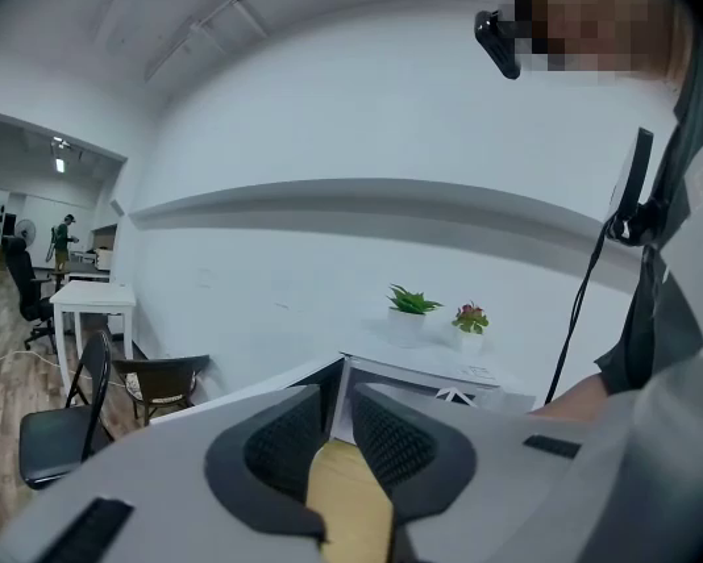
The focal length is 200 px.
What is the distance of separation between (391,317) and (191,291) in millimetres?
1260

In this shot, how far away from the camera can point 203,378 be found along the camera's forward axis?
1003 millimetres

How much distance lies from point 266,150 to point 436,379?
1.020m

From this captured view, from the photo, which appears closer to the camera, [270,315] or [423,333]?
[423,333]

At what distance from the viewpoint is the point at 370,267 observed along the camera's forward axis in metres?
0.749

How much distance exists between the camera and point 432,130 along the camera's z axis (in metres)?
0.547

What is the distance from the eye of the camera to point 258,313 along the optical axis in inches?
34.80

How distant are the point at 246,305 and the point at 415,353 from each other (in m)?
0.808

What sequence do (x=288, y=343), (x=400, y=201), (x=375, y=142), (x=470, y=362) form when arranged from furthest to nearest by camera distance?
(x=288, y=343) > (x=400, y=201) > (x=375, y=142) > (x=470, y=362)

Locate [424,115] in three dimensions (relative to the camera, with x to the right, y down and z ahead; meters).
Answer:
(0.258, -0.571, 0.556)

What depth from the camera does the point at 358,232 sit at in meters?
0.771

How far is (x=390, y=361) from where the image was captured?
41.2 cm

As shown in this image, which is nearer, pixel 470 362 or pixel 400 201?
pixel 470 362

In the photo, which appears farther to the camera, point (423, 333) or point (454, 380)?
point (423, 333)

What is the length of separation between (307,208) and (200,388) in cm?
133.5

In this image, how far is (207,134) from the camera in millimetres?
925

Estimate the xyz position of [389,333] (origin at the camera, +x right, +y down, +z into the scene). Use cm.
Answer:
(10.8, 14.8, 55.2)

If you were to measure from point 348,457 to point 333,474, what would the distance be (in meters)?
0.061

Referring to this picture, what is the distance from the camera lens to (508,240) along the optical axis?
2.012 feet

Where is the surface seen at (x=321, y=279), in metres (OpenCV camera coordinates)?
(-0.120, -0.008, 0.801)

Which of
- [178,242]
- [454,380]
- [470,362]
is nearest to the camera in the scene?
[454,380]

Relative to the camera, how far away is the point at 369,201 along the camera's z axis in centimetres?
76.4

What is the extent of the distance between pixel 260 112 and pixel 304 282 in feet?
3.018
